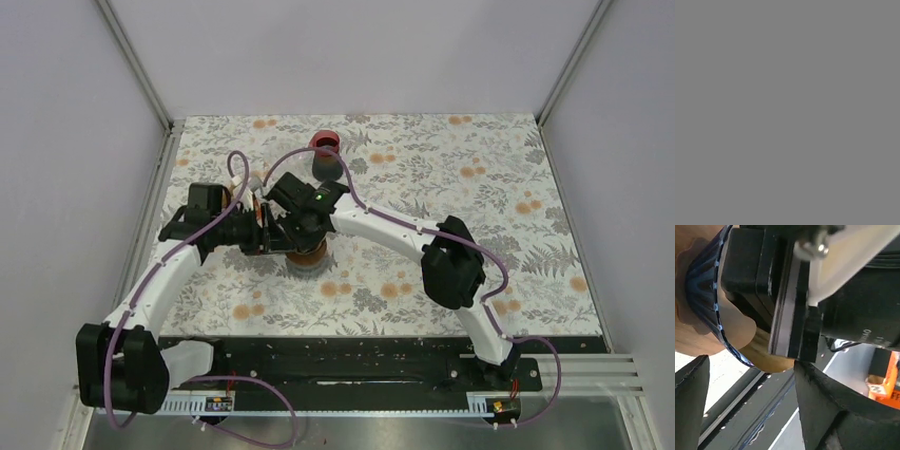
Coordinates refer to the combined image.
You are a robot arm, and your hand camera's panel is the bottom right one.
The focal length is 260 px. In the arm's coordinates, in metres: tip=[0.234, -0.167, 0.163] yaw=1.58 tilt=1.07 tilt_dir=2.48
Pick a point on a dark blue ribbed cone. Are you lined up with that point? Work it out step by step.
Dark blue ribbed cone: pixel (701, 280)
Going straight down, the gripper lands at: (703, 350)
Error right in the image ≈ -0.025 m
Error up in the image ≈ 0.045 m
Image right, in the arm's axes = (cos(yaw), sin(yaw)) = (cos(1.58), sin(1.58)) = (-0.009, 1.000)
Image up, in the arm's axes = (-sin(yaw), cos(yaw)) = (-1.000, -0.009)
Move = error right × image right + error up × image up = -0.025 × (-0.009, 1.000) + 0.045 × (-1.000, -0.009) = (-0.045, -0.025) m
Target = tip + move = (0.234, -0.167) + (-0.045, -0.025) = (0.189, -0.192) m
Length of the move = √((-0.045)² + (-0.025)²) = 0.051 m
Lined up (within 0.02 m)? 0.051 ≥ 0.02, so no
